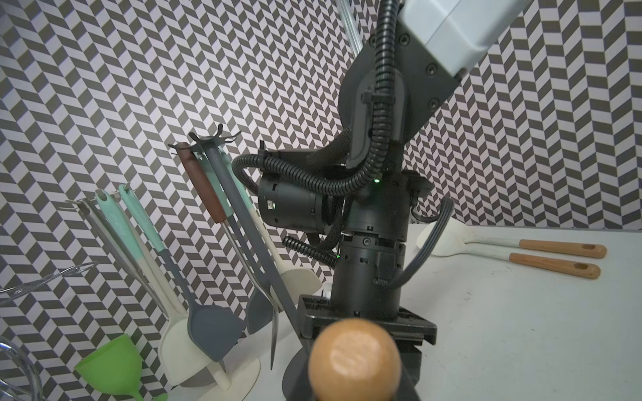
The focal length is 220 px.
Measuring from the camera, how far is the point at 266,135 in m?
0.646

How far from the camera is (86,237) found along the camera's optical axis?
1.597ft

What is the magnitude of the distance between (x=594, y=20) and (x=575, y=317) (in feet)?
1.510

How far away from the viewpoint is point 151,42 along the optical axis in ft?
1.706

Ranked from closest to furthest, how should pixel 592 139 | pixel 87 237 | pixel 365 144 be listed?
pixel 365 144 < pixel 592 139 < pixel 87 237

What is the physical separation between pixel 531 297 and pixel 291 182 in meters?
0.397

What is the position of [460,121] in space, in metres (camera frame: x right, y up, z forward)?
(0.347, 0.247, 0.639)

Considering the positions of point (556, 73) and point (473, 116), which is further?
point (473, 116)

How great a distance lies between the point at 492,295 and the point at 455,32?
38.8 centimetres

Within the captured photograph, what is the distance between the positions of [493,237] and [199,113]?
0.765 metres

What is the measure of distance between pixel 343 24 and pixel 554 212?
2.617 feet

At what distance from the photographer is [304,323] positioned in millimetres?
145

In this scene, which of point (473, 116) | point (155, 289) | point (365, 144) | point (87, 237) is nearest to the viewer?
point (365, 144)

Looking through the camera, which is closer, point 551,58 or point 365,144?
point 365,144

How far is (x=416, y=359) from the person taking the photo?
0.155 meters

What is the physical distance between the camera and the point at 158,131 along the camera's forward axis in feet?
1.736

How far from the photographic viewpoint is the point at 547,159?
1.654ft

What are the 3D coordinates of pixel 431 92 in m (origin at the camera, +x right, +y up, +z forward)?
(0.058, 0.070, 0.138)

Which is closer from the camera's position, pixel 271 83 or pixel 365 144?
pixel 365 144

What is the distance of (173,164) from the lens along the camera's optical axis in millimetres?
548

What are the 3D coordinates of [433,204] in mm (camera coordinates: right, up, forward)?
(357, 34, 840)

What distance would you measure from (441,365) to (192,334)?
1.288 feet

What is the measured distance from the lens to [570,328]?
28.2 cm
